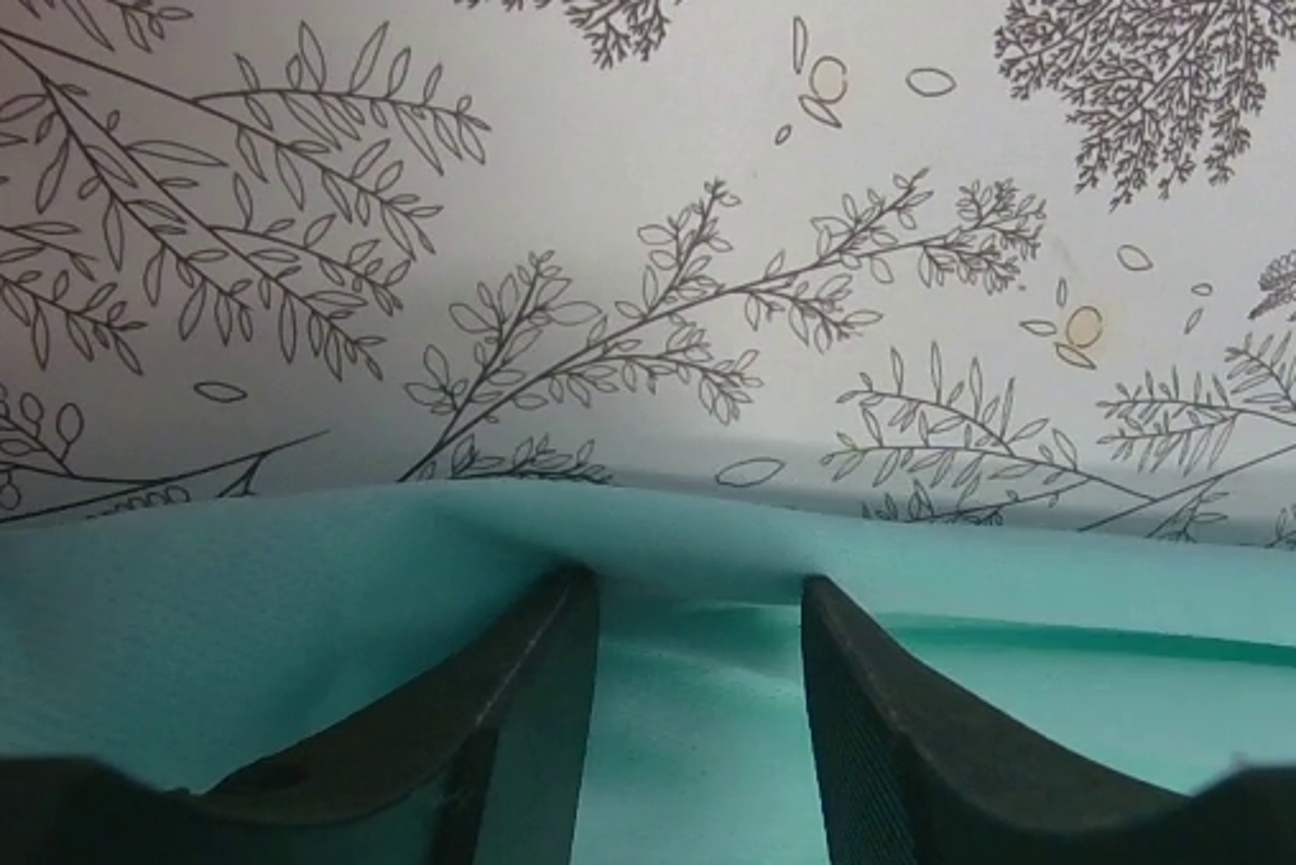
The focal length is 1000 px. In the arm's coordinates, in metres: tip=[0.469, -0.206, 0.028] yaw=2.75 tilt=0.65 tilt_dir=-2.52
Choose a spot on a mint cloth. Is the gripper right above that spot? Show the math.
Mint cloth: at (172, 644)
Going straight down, the gripper lands at: (678, 580)
Gap right in the picture ≈ -0.070 m
Gap up in the picture ≈ 0.001 m
Picture right, in the arm's axes = (cos(yaw), sin(yaw)) = (cos(2.75), sin(2.75)) = (-0.924, 0.382)
Picture up, in the arm's axes = (-sin(yaw), cos(yaw)) = (-0.382, -0.924)
Move = gap right · picture right + gap up · picture up = -0.070 · (-0.924, 0.382) + 0.001 · (-0.382, -0.924) = (0.064, -0.028) m
New position = tip + move = (0.469, -0.206) + (0.064, -0.028) = (0.533, -0.234) m
Length of the move = √(0.064² + (-0.028)²) = 0.070 m
Lined up (within 0.02 m)? 0.070 ≥ 0.02, so no
